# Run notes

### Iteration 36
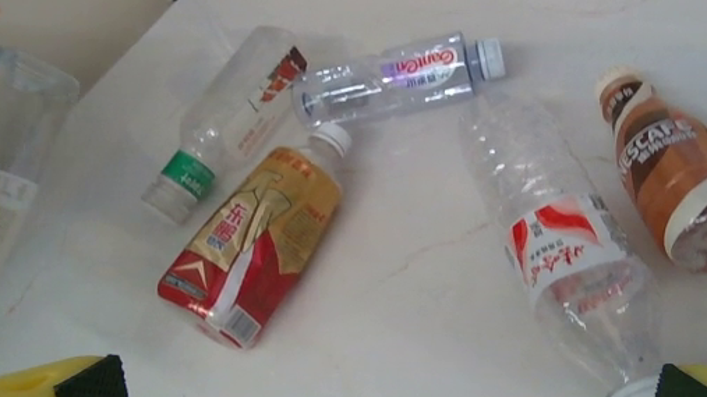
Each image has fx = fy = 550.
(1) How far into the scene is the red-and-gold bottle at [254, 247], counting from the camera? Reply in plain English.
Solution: Around 37.4 cm.

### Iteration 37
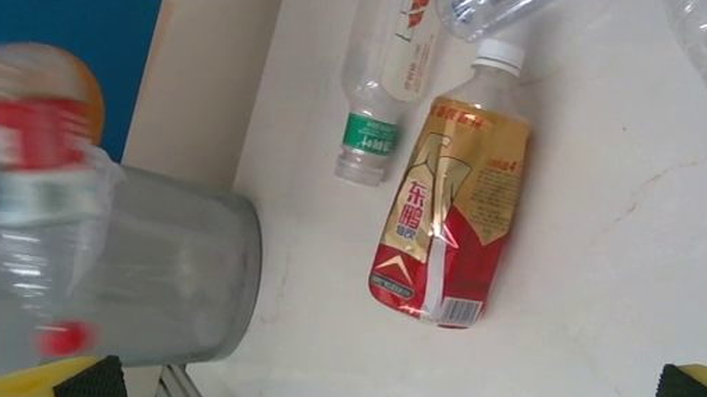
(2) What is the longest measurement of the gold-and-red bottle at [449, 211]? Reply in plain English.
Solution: It's 17.8 cm long.
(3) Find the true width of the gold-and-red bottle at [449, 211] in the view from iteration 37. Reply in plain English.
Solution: roughly 7.4 cm
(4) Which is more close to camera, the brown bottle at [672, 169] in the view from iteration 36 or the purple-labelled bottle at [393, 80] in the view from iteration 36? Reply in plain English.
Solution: It's the brown bottle.
